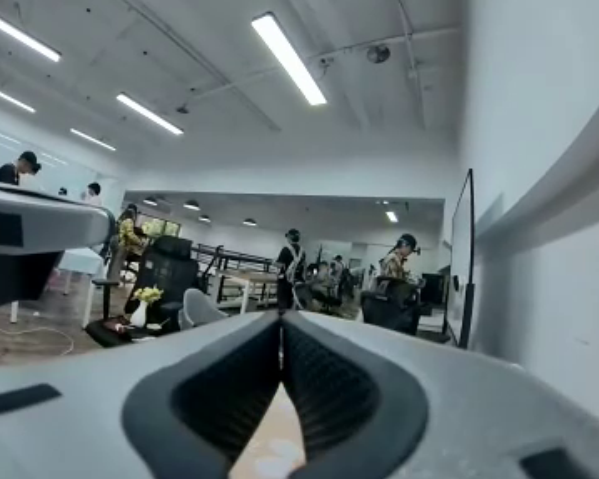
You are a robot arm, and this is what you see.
Query: Find the depth of the spot at pixel (292, 186). Use m.
Result: about 3.86 meters
Query: Is it the spot at pixel (364, 171) or the spot at pixel (406, 291) that's farther from the camera?
Result: the spot at pixel (364, 171)
Query: The spot at pixel (144, 82) vs the spot at pixel (447, 214), which is nearer the lens?
Result: the spot at pixel (447, 214)
Query: How far is the spot at pixel (372, 199) from where the picture was taken? Use m.
Result: about 3.37 meters
